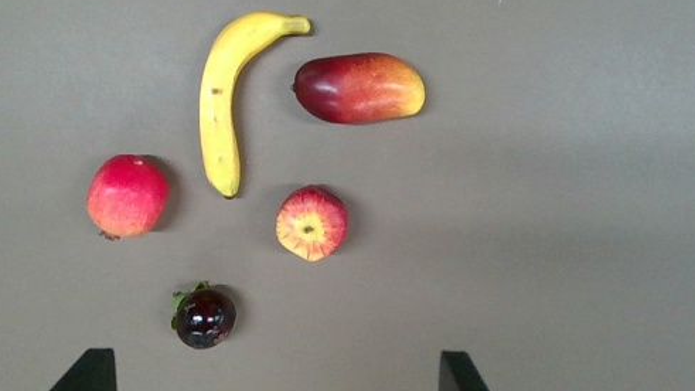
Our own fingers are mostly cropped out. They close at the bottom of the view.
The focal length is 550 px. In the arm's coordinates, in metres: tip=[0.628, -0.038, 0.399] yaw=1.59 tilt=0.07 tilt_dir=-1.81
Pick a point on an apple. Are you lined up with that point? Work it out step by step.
Apple: at (312, 221)
Where the gripper would land: (327, 213)
Offset right in the picture: about -0.014 m
Offset up in the picture: about -0.008 m
Picture right, in the arm's axes = (cos(yaw), sin(yaw)) = (cos(1.59), sin(1.59)) = (-0.019, 1.000)
Picture up, in the arm's axes = (-sin(yaw), cos(yaw)) = (-1.000, -0.019)
Move = offset right * picture right + offset up * picture up = -0.014 * (-0.019, 1.000) + (-0.008) * (-1.000, -0.019) = (0.008, -0.014) m
Goal = tip + move = (0.628, -0.038) + (0.008, -0.014) = (0.636, -0.052) m
Distance to move = sqrt(0.008^2 + (-0.014)^2) = 0.016 m
Lined up (within 0.02 m)? 0.016 < 0.02, so yes
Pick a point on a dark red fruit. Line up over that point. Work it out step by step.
Dark red fruit: at (204, 313)
Where the gripper would land: (327, 213)
Offset right in the picture: about -0.124 m
Offset up in the picture: about -0.102 m
Picture right, in the arm's axes = (cos(yaw), sin(yaw)) = (cos(1.59), sin(1.59)) = (-0.019, 1.000)
Picture up, in the arm's axes = (-sin(yaw), cos(yaw)) = (-1.000, -0.019)
Move = offset right * picture right + offset up * picture up = -0.124 * (-0.019, 1.000) + (-0.102) * (-1.000, -0.019) = (0.104, -0.122) m
Goal = tip + move = (0.628, -0.038) + (0.104, -0.122) = (0.732, -0.160) m
Distance to move = sqrt(0.104^2 + (-0.122)^2) = 0.160 m
Lined up already (within 0.02 m)? 0.160 >= 0.02, so no
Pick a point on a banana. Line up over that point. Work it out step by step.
Banana: at (252, 31)
Where the gripper would land: (327, 213)
Offset right in the picture: about -0.068 m
Offset up in the picture: about 0.170 m
Picture right, in the arm's axes = (cos(yaw), sin(yaw)) = (cos(1.59), sin(1.59)) = (-0.019, 1.000)
Picture up, in the arm's axes = (-sin(yaw), cos(yaw)) = (-1.000, -0.019)
Move = offset right * picture right + offset up * picture up = -0.068 * (-0.019, 1.000) + 0.170 * (-1.000, -0.019) = (-0.169, -0.071) m
Goal = tip + move = (0.628, -0.038) + (-0.169, -0.071) = (0.459, -0.109) m
Distance to move = sqrt((-0.169)^2 + (-0.071)^2) = 0.183 m
Lined up already (within 0.02 m)? 0.183 >= 0.02, so no
